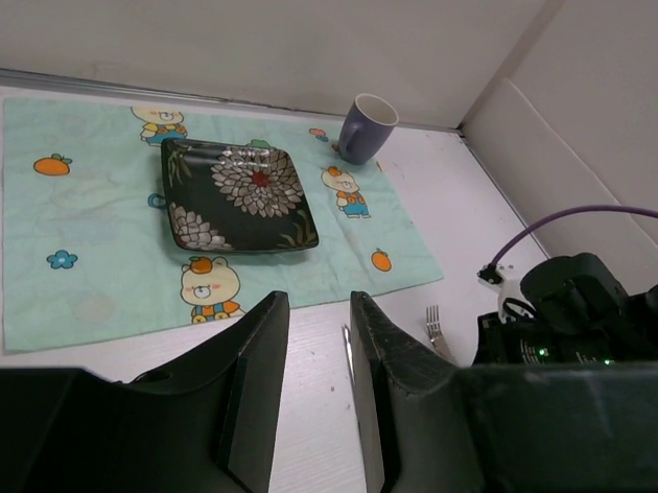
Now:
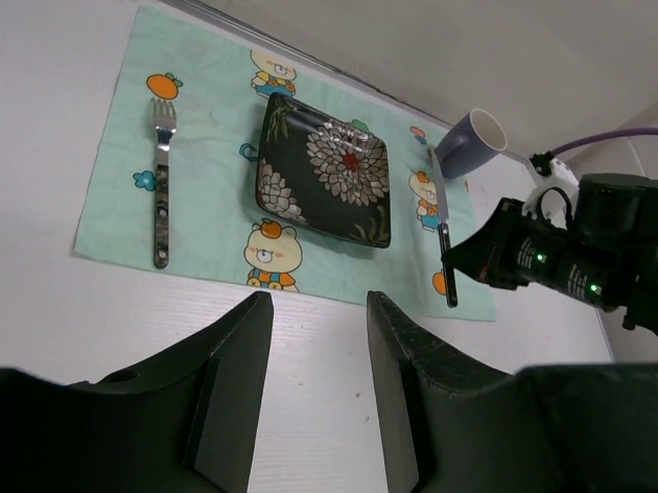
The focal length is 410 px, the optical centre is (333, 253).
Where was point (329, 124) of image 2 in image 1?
[228, 152]
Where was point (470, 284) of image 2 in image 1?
[410, 253]
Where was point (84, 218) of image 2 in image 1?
[7, 316]
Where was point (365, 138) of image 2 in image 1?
[266, 153]
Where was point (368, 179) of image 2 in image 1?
[281, 189]
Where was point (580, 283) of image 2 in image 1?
moved
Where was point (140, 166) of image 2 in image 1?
[51, 248]
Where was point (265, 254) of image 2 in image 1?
[203, 289]
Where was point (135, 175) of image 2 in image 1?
[49, 259]
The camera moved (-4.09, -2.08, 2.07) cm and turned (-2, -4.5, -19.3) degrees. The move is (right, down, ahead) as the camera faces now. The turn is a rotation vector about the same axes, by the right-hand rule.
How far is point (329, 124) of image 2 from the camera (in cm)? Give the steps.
Same point in image 1: (228, 152)
Lens distortion: small
Corrected for the turn = (228, 152) rotated by (2, 4.5, 19.3) degrees = (301, 115)
Parallax in x = 301 - 329 = -28 px
Pixels from centre = 301 - 333 = -32 px
Depth = (focal length * move right - pixels from centre * move ahead) / parallax = (410 * (-4.09) - (-32) * 2.07) / (-28) = (-1676.9 - (-66.24)) / (-28) = -1610.66 / (-28) = 57.5 cm
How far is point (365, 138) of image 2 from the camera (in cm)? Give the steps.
Same point in image 1: (266, 153)
Lens distortion: small
Corrected for the turn = (266, 153) rotated by (2, 4.5, 19.3) degrees = (337, 127)
Parallax in x = 337 - 365 = -28 px
Pixels from centre = 337 - 333 = 4 px
Depth = (focal length * move right - pixels from centre * move ahead) / parallax = (410 * (-4.09) - 4 * 2.07) / (-28) = (-1676.9 - 8.28) / (-28) = -1685.18 / (-28) = 60.2 cm
